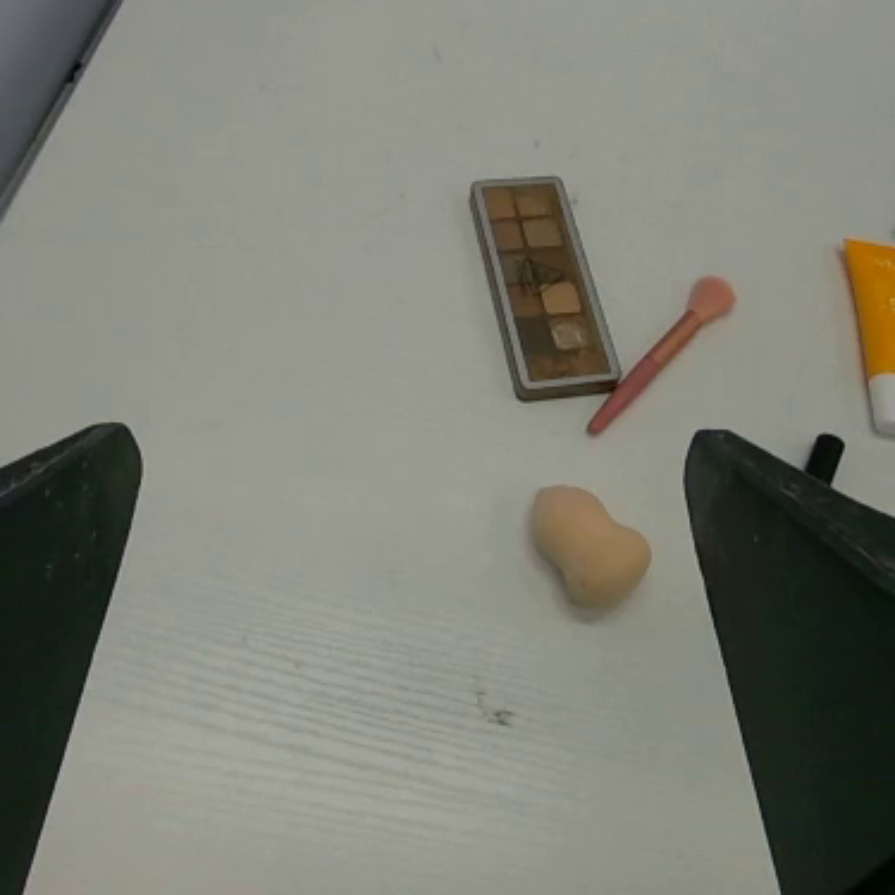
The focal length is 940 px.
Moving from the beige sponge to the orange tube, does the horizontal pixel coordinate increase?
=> Yes.
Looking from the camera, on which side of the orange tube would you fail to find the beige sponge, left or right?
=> Right.
